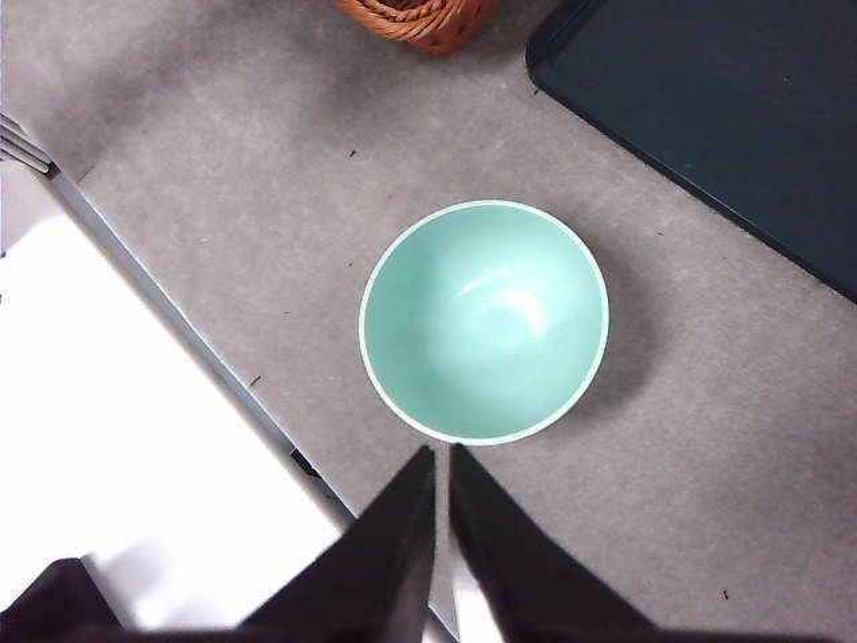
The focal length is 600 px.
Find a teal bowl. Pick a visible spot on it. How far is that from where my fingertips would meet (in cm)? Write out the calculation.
Where the fingertips would meet: at (444, 464), depth ≈ 12.3 cm
Teal bowl: at (484, 308), depth ≈ 33.3 cm
Forward = object depth − fingertip depth = 33.3 − 12.3 = 21.0 cm
Right of the fingertips ≈ 2.4 cm
Down from the fingertips ≈ -3.6 cm
Straight-line distance = √(forward² + right² + down²) = √(21.0² + 2.4² + (-3.6)²) = 21.4 cm
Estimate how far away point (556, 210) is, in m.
0.348
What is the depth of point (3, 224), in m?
0.451
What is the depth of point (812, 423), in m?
0.286
